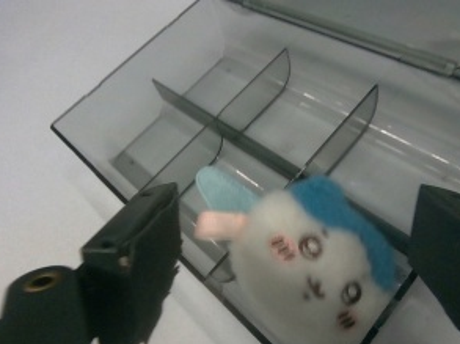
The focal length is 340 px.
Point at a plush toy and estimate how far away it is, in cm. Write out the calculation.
Pixel: (311, 255)
Opposite edges: (244, 290), (344, 200)
Apparent size = √((344 - 244)² + (290 - 200)²) = 135 px
Physical size ≈ 4.9 cm
Distance from the camera = focal length × physical size / apparent size = 340 × 4.9 / 135 = 12.3 cm
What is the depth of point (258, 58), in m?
0.231
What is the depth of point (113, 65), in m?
0.272
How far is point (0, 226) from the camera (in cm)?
21.4
